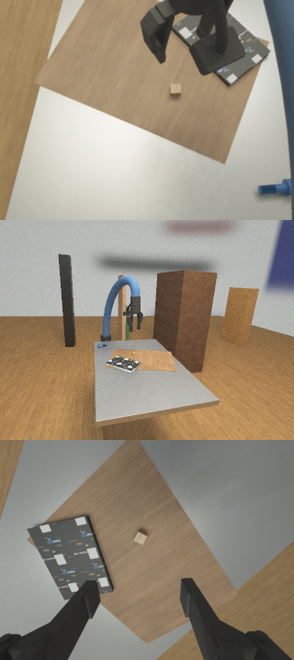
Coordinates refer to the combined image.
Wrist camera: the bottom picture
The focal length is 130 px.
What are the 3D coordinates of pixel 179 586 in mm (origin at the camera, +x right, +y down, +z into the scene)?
(78, 87, 309)

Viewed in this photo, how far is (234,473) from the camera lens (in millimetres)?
227

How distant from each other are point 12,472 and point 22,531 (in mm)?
837

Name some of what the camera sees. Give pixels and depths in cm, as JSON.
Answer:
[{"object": "book", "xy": [72, 555], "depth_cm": 26.6}, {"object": "block", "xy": [140, 537], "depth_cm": 24.9}]

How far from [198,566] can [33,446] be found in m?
0.376

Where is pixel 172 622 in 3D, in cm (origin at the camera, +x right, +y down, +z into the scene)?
(6.8, 19.6, 35.1)

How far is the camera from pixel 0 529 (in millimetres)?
262

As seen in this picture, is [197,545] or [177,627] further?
[177,627]

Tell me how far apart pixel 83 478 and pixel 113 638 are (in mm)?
411

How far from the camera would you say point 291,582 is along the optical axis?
1.028 m

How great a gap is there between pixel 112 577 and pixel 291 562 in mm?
1335

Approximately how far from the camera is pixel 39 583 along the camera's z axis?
30.9 centimetres

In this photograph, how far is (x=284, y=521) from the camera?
10.10 inches

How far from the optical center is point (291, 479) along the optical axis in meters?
0.231

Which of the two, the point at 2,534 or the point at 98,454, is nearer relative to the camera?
the point at 98,454

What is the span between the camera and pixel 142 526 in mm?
258

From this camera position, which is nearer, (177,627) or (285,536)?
(285,536)

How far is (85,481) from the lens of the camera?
230 millimetres
